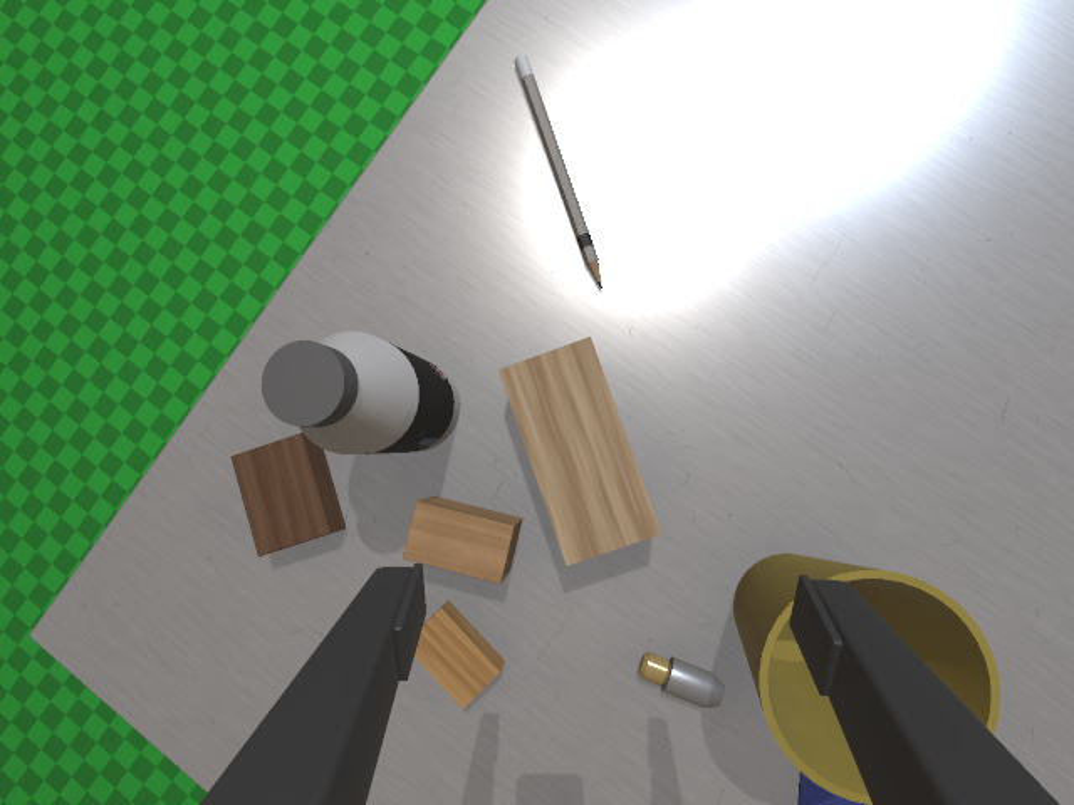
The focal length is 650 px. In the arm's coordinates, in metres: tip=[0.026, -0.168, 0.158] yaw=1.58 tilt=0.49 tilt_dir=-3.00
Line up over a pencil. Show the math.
Pencil: pixel (557, 166)
Spot straight below the gripper: (603, 505)
Offset right in the image: about -0.028 m
Offset up in the image: about 0.179 m
Image right, in the arm's axes = (cos(yaw), sin(yaw)) = (cos(1.58), sin(1.58)) = (-0.009, 1.000)
Image up, in the arm's axes = (-sin(yaw), cos(yaw)) = (-1.000, -0.009)
Move = offset right * image right + offset up * image up = -0.028 * (-0.009, 1.000) + 0.179 * (-1.000, -0.009) = (-0.179, -0.030) m
Target = tip + move = (0.026, -0.168) + (-0.179, -0.030) = (-0.153, -0.198) m
Distance to move = sqrt((-0.179)^2 + (-0.030)^2) = 0.181 m
Lined up before the move (within 0.02 m)? 0.181 >= 0.02, so no
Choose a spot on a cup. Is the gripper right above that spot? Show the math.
Cup: pixel (791, 678)
Spot straight below the gripper: (603, 505)
Offset right in the image: about 0.091 m
Offset up in the image: about -0.081 m
Image right, in the arm's axes = (cos(yaw), sin(yaw)) = (cos(1.58), sin(1.58)) = (-0.009, 1.000)
Image up, in the arm's axes = (-sin(yaw), cos(yaw)) = (-1.000, -0.009)
Move = offset right * image right + offset up * image up = 0.091 * (-0.009, 1.000) + (-0.081) * (-1.000, -0.009) = (0.080, 0.092) m
Target = tip + move = (0.026, -0.168) + (0.080, 0.092) = (0.106, -0.076) m
Distance to move = sqrt(0.080^2 + 0.092^2) = 0.122 m
Lined up (within 0.02 m)? 0.122 >= 0.02, so no
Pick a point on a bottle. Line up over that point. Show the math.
Bottle: pixel (361, 394)
Spot straight below the gripper: (603, 505)
Offset right in the image: about -0.091 m
Offset up in the image: about 0.045 m
Image right, in the arm's axes = (cos(yaw), sin(yaw)) = (cos(1.58), sin(1.58)) = (-0.009, 1.000)
Image up, in the arm's axes = (-sin(yaw), cos(yaw)) = (-1.000, -0.009)
Move = offset right * image right + offset up * image up = -0.091 * (-0.009, 1.000) + 0.045 * (-1.000, -0.009) = (-0.044, -0.091) m
Target = tip + move = (0.026, -0.168) + (-0.044, -0.091) = (-0.018, -0.259) m
Distance to move = sqrt((-0.044)^2 + (-0.091)^2) = 0.101 m
Lined up before the move (within 0.02 m)? 0.101 >= 0.02, so no
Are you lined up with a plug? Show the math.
Plug: pixel (682, 680)
Spot straight below the gripper: (603, 505)
Offset right in the image: about 0.040 m
Offset up in the image: about -0.086 m
Image right, in the arm's axes = (cos(yaw), sin(yaw)) = (cos(1.58), sin(1.58)) = (-0.009, 1.000)
Image up, in the arm's axes = (-sin(yaw), cos(yaw)) = (-1.000, -0.009)
Move = offset right * image right + offset up * image up = 0.040 * (-0.009, 1.000) + (-0.086) * (-1.000, -0.009) = (0.086, 0.041) m
Target = tip + move = (0.026, -0.168) + (0.086, 0.041) = (0.112, -0.127) m
Distance to move = sqrt(0.086^2 + 0.041^2) = 0.095 m
Lined up (within 0.02 m)? 0.095 >= 0.02, so no
